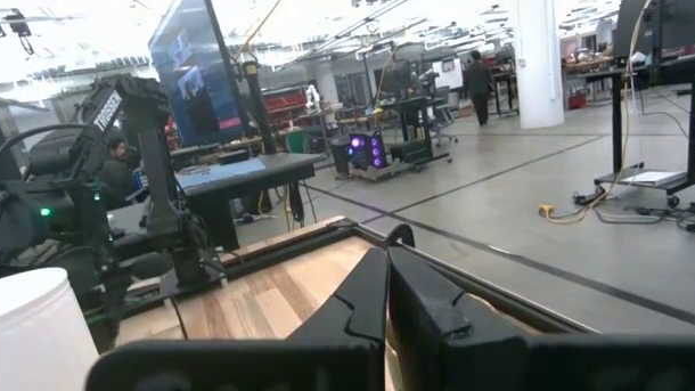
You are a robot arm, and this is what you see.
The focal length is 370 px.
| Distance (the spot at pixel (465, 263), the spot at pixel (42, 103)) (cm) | 592 |
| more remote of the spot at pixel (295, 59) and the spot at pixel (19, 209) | spot at pixel (295, 59) |
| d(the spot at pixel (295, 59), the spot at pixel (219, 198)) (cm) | 551 |
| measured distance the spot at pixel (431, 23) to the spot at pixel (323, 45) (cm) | 195 |
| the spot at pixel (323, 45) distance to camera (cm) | 617 |
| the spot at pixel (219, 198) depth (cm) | 112 |
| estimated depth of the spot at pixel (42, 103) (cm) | 509 |
